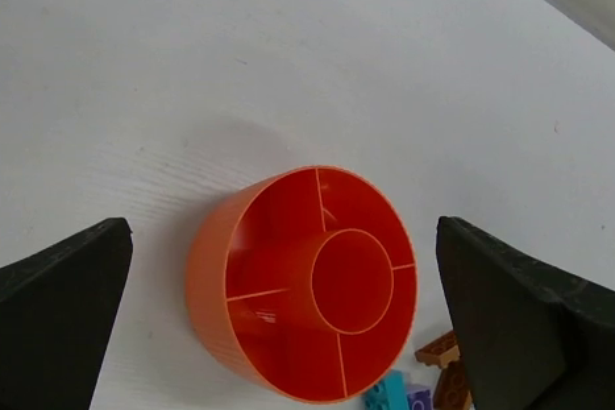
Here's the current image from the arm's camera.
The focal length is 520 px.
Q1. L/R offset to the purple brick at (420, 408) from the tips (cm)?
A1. right: 10.9 cm

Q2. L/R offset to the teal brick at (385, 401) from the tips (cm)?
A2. right: 7.5 cm

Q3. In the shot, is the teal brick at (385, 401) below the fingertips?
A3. yes

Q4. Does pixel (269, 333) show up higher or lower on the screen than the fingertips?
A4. lower

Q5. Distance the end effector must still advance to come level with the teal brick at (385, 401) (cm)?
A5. 3.5 cm

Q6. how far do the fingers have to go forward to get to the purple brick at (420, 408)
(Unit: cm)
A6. 3.8 cm

